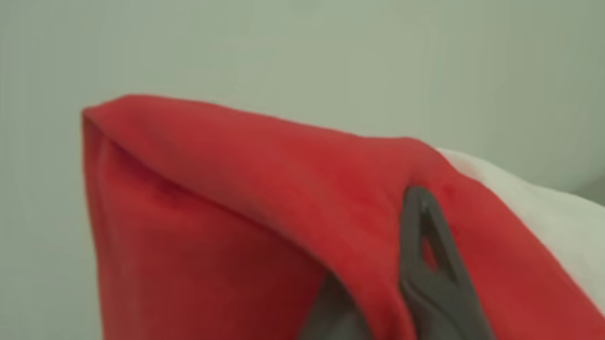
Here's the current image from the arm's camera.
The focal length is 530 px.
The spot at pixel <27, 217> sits 17.3 inches from the camera.
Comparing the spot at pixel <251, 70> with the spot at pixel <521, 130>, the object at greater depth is the spot at pixel <521, 130>.
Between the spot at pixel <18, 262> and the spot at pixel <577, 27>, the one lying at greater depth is the spot at pixel <577, 27>.
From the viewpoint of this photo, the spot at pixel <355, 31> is 19.5 inches away.
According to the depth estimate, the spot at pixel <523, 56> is 22.6 inches from the camera.
